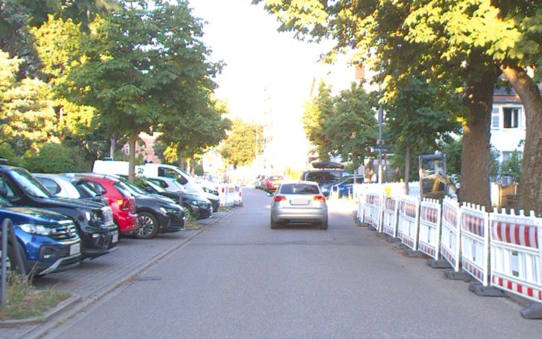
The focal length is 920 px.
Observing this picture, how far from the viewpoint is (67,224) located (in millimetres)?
13405

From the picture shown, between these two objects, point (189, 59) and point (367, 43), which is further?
point (189, 59)

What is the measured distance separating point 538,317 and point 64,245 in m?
6.57

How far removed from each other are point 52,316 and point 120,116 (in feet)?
57.1

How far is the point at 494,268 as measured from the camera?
12.6 meters

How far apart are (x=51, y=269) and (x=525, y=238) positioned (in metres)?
6.39

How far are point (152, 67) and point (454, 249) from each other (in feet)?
53.4

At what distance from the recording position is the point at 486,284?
12584mm

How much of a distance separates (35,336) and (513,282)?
6.05 metres

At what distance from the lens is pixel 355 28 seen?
25381mm

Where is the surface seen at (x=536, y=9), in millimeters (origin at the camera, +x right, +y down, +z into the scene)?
(5650, -3245, 19159)

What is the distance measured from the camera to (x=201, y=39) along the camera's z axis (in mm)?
27770

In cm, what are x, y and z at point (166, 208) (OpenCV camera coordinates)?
(-259, 92, 2312)

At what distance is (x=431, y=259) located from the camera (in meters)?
16.8

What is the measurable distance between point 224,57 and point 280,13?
33.7 feet

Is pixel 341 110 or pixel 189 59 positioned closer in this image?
pixel 189 59

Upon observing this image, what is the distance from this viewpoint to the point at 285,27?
21.2 meters

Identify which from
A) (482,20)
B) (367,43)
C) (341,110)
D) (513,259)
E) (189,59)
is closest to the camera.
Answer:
(513,259)

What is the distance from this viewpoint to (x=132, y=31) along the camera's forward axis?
2847 centimetres

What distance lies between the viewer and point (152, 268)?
15886 mm

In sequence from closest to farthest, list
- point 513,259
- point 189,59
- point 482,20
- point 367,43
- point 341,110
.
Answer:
point 513,259 < point 482,20 < point 367,43 < point 189,59 < point 341,110

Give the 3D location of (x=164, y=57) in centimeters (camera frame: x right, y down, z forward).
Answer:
(-315, -316, 2759)
